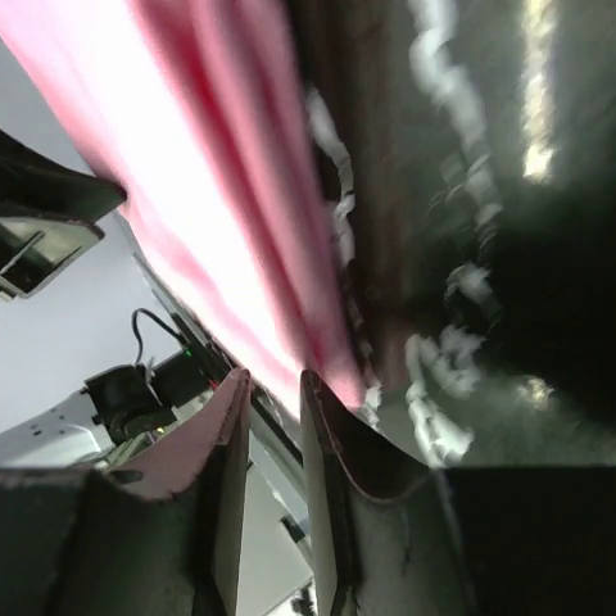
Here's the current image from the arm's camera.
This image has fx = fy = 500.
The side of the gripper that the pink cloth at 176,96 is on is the left.
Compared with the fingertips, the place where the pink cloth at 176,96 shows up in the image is higher.
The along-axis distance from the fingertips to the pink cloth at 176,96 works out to 1.9 centimetres.
